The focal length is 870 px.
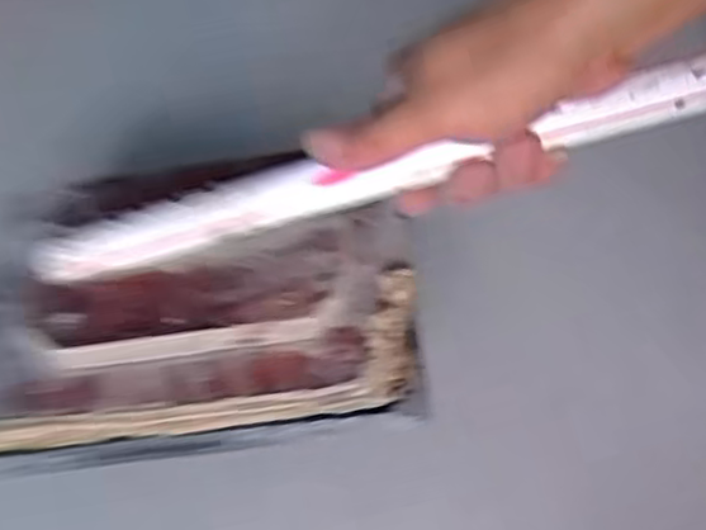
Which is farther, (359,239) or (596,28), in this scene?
(359,239)

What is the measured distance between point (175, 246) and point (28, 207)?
0.12 m

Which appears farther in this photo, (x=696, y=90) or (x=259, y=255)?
(x=259, y=255)

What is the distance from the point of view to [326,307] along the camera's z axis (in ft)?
1.29

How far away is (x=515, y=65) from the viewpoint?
33.8 centimetres

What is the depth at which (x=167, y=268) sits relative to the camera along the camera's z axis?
1.363 feet

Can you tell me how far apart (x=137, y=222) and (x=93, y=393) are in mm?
81

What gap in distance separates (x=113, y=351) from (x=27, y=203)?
0.464ft

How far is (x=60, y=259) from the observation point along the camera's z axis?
41.2cm

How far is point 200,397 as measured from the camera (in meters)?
0.39

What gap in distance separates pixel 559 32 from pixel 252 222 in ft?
0.53

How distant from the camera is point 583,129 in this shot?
1.234 feet

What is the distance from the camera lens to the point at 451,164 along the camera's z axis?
1.270 ft

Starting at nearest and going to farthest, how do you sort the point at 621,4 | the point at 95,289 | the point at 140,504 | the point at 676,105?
the point at 621,4
the point at 676,105
the point at 95,289
the point at 140,504

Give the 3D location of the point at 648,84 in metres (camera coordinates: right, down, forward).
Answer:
(0.125, -0.076, 0.367)

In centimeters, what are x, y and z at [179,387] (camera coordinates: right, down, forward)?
(-7.9, 5.5, 39.5)

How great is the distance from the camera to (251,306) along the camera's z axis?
0.40 metres

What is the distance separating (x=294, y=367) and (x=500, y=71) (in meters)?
0.15

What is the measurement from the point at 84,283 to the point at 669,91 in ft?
0.91

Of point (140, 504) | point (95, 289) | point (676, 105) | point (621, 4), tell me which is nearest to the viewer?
point (621, 4)

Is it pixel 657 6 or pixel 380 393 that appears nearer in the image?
pixel 657 6

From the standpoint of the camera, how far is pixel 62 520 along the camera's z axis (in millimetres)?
476

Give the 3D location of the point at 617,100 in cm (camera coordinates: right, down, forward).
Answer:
(11.2, -7.0, 37.0)
